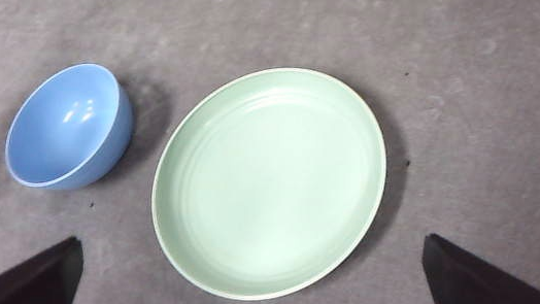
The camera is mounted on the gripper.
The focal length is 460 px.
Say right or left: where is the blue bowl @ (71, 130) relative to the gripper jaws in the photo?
left

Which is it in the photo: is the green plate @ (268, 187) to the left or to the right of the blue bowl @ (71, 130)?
right

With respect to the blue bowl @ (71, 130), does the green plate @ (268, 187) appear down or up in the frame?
down

